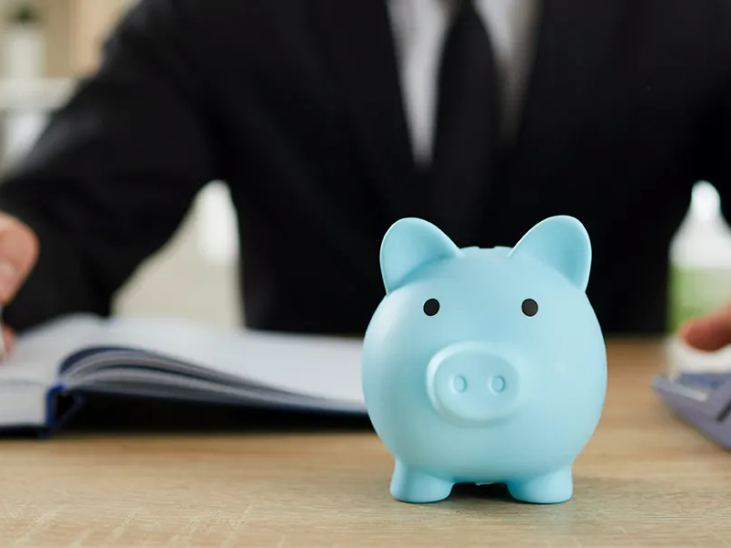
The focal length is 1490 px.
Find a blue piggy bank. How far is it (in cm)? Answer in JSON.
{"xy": [485, 360], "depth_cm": 48.7}
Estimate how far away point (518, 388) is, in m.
0.488
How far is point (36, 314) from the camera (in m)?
0.871
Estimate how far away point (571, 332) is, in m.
0.502
